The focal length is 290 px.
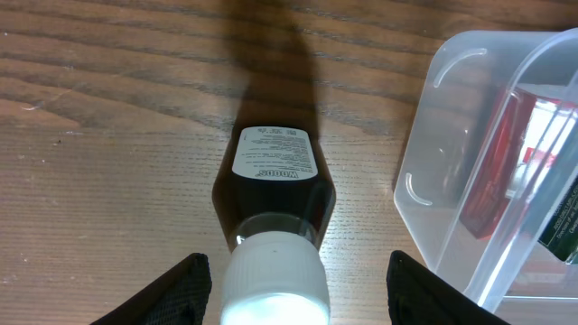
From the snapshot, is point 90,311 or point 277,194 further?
point 90,311

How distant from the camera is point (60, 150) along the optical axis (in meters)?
0.17

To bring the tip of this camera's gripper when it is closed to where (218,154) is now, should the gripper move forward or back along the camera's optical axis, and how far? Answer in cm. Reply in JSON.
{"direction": "forward", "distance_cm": 8.0}

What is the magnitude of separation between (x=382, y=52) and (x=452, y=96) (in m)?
0.05

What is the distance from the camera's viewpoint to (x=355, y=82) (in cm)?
16.0

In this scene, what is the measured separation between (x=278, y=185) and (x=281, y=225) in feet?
0.06

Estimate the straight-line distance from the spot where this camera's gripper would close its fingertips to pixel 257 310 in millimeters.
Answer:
19

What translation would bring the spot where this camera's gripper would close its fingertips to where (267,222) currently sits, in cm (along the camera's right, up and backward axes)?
(-0.7, 1.3, -0.8)

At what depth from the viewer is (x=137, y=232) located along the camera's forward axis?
19.8 centimetres

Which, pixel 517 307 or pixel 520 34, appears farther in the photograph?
pixel 517 307

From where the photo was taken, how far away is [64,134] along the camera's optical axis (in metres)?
0.17

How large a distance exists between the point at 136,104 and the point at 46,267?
15.0cm

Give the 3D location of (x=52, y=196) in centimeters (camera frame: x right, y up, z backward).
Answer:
(-15.1, -2.1, -18.3)

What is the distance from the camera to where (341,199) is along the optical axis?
0.20 meters

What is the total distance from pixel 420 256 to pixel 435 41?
0.506 feet

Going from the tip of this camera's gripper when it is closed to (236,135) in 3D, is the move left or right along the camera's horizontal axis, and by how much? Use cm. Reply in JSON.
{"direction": "left", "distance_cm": 2.9}

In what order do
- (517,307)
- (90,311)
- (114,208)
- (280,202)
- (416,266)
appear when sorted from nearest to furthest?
(416,266) → (280,202) → (114,208) → (90,311) → (517,307)

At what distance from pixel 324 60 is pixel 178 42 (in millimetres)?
75

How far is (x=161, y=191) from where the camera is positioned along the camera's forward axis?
0.607ft

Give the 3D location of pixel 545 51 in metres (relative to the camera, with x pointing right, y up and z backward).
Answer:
(0.137, 0.060, -0.157)

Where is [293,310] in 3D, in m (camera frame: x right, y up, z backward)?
(0.000, -0.040, -0.079)

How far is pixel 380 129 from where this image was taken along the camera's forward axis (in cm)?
17.4

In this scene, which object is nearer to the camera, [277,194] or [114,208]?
[277,194]

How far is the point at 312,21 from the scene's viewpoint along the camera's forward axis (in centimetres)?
14.5

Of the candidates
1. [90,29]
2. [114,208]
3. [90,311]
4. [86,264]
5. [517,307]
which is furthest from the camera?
[517,307]

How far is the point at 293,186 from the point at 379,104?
8.3cm

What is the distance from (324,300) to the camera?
8.4 cm
